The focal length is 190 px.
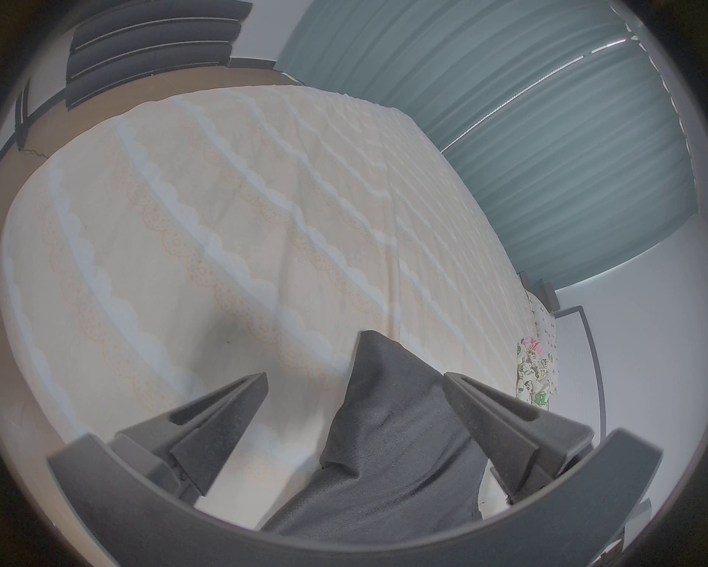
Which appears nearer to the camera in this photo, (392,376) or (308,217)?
(392,376)

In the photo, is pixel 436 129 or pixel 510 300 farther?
pixel 436 129

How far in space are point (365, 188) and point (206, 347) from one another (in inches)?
10.13

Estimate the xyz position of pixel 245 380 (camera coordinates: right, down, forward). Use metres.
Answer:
(-0.052, 0.047, 0.079)

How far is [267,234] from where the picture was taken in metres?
0.144

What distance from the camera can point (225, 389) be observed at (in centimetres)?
6.7

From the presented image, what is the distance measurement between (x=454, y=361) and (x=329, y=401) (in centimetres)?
20.3

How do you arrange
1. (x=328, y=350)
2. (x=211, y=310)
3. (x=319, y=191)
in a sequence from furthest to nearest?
(x=319, y=191) → (x=328, y=350) → (x=211, y=310)

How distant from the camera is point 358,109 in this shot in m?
0.398

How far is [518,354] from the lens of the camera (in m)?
0.514

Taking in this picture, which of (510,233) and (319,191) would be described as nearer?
(319,191)

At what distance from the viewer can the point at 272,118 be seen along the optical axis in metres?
0.192

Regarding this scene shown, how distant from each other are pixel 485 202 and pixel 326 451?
67.97 inches

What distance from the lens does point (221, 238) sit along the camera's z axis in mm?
120

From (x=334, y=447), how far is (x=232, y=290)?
0.130 metres

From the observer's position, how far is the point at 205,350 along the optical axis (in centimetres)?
9.3

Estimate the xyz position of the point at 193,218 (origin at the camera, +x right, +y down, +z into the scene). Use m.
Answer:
(-0.115, -0.047, 0.109)

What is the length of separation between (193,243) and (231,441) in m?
0.120

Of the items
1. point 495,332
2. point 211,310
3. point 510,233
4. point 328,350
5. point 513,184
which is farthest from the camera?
point 510,233

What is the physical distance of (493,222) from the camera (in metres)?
1.314

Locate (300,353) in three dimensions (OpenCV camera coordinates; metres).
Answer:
(-0.037, 0.049, 0.129)

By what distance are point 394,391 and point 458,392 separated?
83mm

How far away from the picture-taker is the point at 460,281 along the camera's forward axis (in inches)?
13.61
